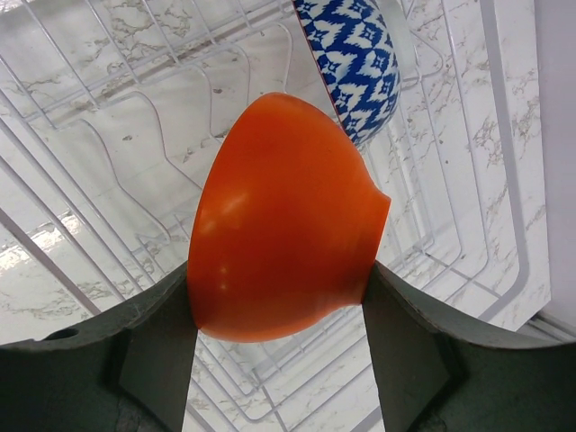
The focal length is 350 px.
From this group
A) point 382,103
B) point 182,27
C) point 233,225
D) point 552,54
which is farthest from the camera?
point 552,54

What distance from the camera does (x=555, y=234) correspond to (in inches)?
21.17

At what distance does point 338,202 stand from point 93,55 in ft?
0.707

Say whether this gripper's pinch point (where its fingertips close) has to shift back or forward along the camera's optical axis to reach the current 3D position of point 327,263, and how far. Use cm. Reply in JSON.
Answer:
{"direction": "back", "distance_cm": 2.7}

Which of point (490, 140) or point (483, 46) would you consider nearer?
point (483, 46)

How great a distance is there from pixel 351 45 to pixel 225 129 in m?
0.135

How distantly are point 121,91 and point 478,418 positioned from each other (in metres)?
0.274

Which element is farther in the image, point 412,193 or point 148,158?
point 412,193

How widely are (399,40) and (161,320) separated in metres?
0.197

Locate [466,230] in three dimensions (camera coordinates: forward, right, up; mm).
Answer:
(459, 236, -18)

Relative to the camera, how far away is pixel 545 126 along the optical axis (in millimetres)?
465

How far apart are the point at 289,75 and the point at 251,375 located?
0.989 ft

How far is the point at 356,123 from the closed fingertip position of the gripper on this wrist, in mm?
107

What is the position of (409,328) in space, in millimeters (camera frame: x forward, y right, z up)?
(87, 31, -28)

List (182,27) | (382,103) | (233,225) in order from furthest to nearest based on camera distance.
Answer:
1. (182,27)
2. (382,103)
3. (233,225)

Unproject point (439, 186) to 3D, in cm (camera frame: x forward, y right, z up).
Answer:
(41.6, 18.1, 3.6)

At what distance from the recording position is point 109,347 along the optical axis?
2.63 inches

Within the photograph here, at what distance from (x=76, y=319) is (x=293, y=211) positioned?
25.2 cm

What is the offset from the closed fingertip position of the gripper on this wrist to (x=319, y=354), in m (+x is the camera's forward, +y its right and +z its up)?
(0.257, 0.040, -0.138)

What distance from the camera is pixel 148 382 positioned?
0.085 m

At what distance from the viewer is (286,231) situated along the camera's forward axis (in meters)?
0.115

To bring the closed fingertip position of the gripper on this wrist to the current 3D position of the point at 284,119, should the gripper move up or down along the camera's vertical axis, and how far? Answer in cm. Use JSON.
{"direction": "up", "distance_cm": 5.5}

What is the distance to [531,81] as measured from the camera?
435mm

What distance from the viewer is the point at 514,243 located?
51.5 centimetres

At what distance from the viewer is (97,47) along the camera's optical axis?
0.238 meters

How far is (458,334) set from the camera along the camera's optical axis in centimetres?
7.0

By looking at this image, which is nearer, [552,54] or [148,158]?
[148,158]
